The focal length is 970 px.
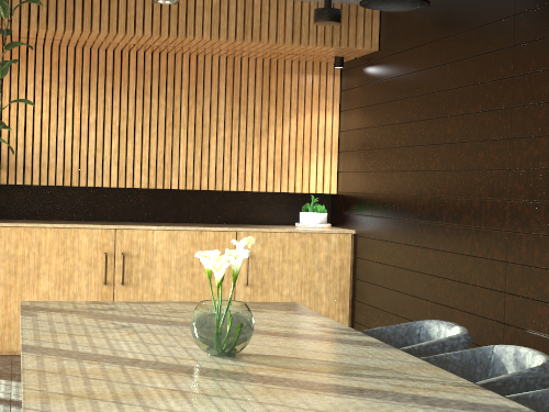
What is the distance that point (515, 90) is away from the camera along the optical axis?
697 centimetres

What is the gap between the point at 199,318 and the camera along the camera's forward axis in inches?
173

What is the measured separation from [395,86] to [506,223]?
97.9 inches

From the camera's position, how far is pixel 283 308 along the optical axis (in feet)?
20.5

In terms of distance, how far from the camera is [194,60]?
10258mm

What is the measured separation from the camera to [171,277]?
965cm

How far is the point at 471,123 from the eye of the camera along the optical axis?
7620 mm

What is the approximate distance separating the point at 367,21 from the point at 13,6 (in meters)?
3.37

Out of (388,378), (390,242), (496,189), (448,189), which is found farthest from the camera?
(390,242)

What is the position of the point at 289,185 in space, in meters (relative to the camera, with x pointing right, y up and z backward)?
(0.16, 0.23, -10.56)

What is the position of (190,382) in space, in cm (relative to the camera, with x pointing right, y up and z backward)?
(-33, -70, -383)

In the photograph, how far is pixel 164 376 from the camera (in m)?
3.94

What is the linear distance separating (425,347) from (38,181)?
19.1 feet

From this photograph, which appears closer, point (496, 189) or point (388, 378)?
point (388, 378)

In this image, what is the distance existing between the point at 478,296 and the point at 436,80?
6.33ft

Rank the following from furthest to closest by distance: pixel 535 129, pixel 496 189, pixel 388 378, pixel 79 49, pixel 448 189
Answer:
1. pixel 79 49
2. pixel 448 189
3. pixel 496 189
4. pixel 535 129
5. pixel 388 378

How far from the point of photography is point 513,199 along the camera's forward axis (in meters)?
6.96

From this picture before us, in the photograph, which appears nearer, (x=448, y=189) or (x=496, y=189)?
(x=496, y=189)

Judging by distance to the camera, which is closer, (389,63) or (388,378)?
(388,378)

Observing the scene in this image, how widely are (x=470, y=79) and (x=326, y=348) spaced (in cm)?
358

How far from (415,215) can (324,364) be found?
4440 millimetres

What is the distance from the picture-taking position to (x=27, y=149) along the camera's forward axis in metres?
9.84

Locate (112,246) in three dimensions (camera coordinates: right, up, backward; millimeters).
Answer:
(-1588, -398, -9485)
